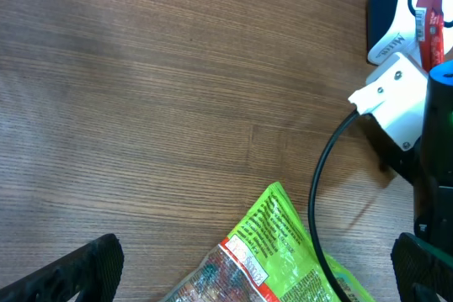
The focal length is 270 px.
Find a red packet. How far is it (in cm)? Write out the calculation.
Pixel: (429, 15)
Opposite edges: (416, 36), (442, 35)
Size in the image = sqrt((442 - 416)**2 + (36 - 35)**2) = 26 px
Real size ~ 2.9 cm
Depth = focal length * real size / size in the image = 270 * 2.9 / 26 = 30.1 cm
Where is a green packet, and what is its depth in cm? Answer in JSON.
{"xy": [261, 267], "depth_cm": 22.3}
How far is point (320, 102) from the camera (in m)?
0.303
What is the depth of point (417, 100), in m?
0.238
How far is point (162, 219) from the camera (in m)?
0.229
